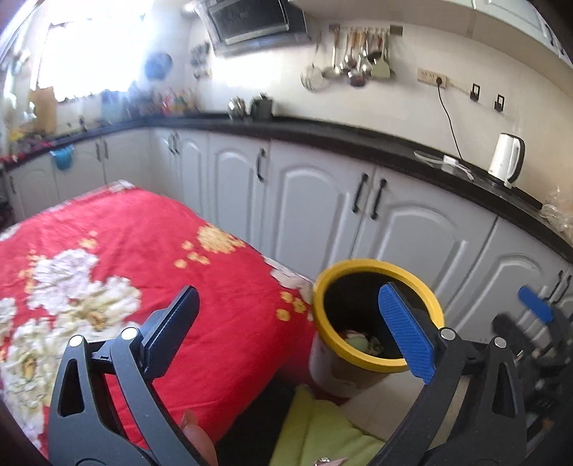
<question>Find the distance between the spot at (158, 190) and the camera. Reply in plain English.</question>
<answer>The depth at the spot at (158, 190) is 155.5 centimeters.</answer>
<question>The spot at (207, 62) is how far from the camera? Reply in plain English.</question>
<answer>The spot at (207, 62) sits 151.5 centimeters from the camera.</answer>
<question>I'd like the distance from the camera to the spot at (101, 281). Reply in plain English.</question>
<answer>The distance between the lens and the spot at (101, 281) is 24.6 centimeters.</answer>
